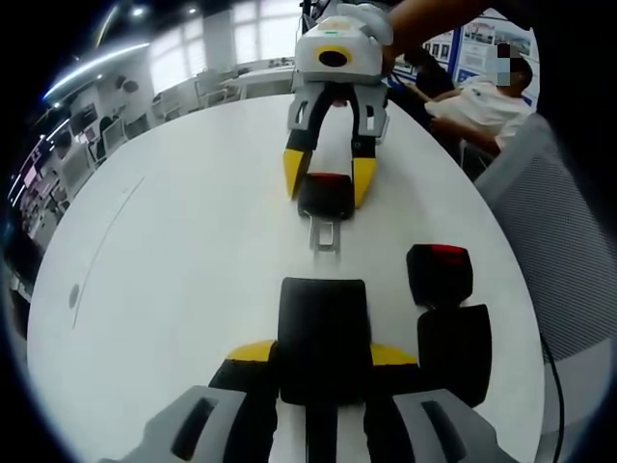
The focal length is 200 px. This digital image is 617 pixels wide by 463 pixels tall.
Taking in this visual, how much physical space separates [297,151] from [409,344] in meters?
0.194

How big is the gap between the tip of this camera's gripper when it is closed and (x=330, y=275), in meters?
0.055

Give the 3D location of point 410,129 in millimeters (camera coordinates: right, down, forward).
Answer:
(197, -251, 347)

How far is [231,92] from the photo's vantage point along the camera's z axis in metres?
1.724

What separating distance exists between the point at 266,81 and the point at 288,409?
219.1 cm

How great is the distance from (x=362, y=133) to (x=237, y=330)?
199mm

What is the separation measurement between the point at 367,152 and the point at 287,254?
0.120 m

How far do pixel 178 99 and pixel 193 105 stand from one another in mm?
380

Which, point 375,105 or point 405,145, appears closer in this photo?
point 375,105

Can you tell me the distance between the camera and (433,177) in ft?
0.789

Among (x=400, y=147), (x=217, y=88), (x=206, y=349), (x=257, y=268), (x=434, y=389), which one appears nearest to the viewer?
(x=434, y=389)

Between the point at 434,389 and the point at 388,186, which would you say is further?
the point at 388,186

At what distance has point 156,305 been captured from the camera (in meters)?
0.134

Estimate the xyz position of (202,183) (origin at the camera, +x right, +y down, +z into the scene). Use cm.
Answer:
(-15.2, -8.6, 23.0)

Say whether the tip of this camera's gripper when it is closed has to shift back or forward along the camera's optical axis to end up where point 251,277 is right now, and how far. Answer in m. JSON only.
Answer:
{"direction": "forward", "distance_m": 0.038}

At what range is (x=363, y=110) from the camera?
164 millimetres

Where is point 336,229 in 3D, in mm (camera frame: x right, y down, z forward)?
(17, -17, 181)

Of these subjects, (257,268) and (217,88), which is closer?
(257,268)

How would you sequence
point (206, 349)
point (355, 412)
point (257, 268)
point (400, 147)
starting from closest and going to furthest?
1. point (355, 412)
2. point (206, 349)
3. point (257, 268)
4. point (400, 147)

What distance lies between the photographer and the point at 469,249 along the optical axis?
17.0 centimetres

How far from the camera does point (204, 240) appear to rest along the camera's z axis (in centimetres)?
17.5

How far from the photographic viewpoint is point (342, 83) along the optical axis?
159mm

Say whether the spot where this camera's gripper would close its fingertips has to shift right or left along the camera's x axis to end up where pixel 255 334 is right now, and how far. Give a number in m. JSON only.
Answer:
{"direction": "left", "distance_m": 0.046}

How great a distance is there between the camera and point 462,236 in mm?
180

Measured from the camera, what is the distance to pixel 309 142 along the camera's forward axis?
7.24 inches

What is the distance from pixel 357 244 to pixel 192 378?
0.563 ft

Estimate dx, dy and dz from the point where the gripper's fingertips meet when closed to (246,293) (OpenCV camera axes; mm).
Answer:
(-57, -24, 30)
